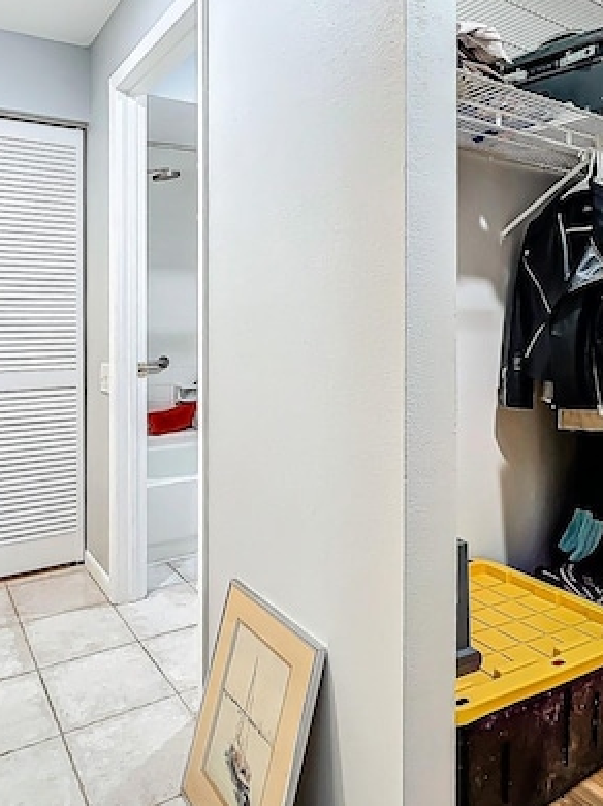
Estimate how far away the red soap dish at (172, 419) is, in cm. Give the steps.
Opposite edges: (147, 423), (196, 413)
Actual size ≈ 29.9 cm
Size in the image = √((196 − 147)² + (423 − 413)²) = 50 px
Focal length ≈ 600 px
Distance from the camera = focal length × actual size ÷ size in the image = 600 × 29.9 ÷ 50 = 358.8 cm
